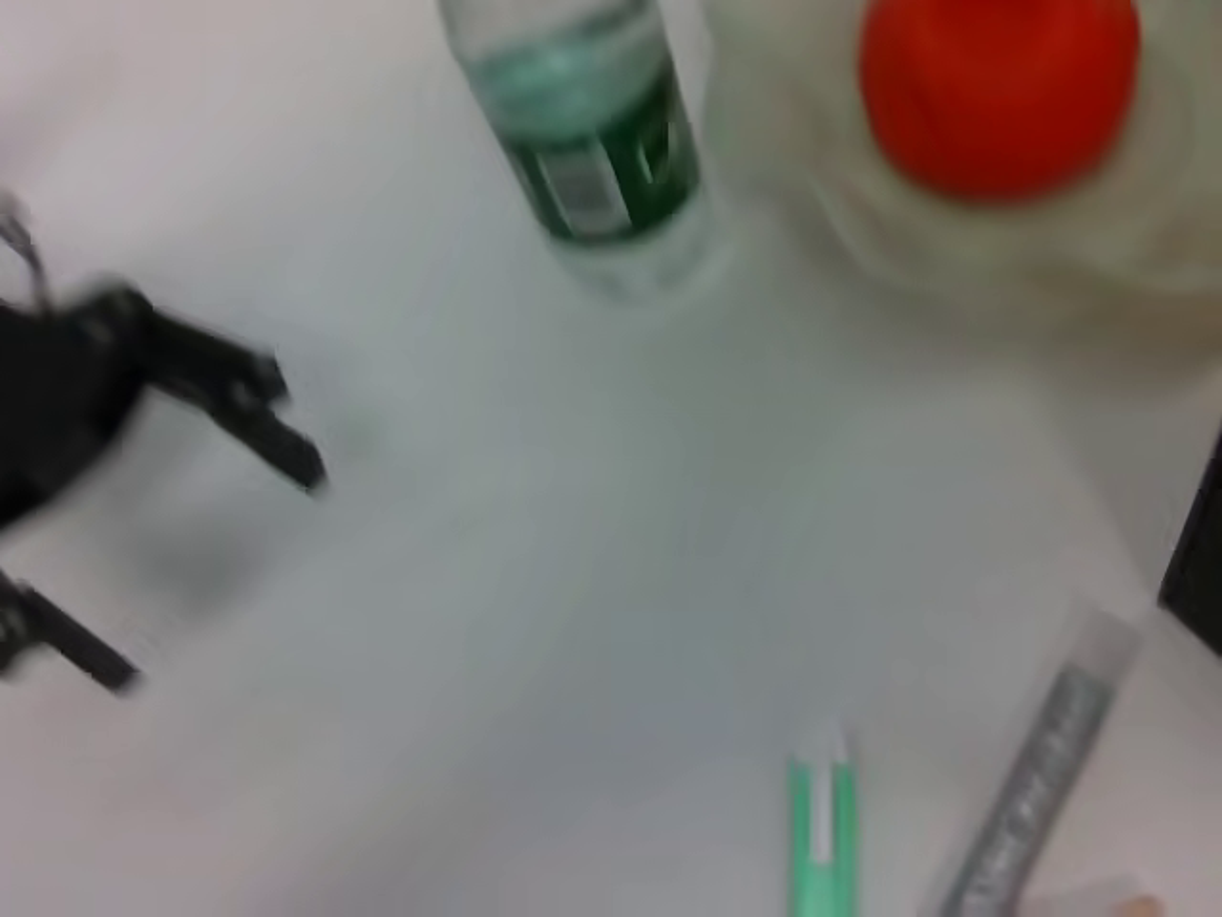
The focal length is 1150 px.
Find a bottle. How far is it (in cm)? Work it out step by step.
Position in the image: (590, 134)
Endpoints: (507, 158), (686, 111)
Apparent size = sqrt((686 - 507)**2 + (158 - 111)**2) = 185 px
Actual size ~ 5.5 cm
Distance = focal length * actual size / apparent size = 1150 * 5.5 / 185 = 34.2 cm
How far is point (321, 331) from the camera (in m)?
0.405
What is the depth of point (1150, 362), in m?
0.328
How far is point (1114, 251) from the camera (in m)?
0.345
